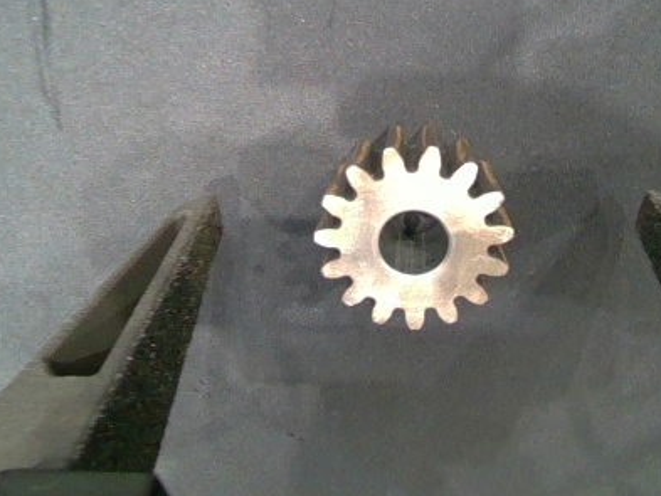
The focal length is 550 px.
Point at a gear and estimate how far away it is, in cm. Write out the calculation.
Location: (414, 227)
Endpoints: (323, 274), (498, 187)
Size in pixels = sqrt((498 - 323)^2 + (274 - 187)^2) = 195 px
True size: about 4.1 cm
Depth = focal length * true size / size in pixels = 550 * 4.1 / 195 = 11.6 cm
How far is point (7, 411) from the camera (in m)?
0.07
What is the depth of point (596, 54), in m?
0.12
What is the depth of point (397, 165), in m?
0.11
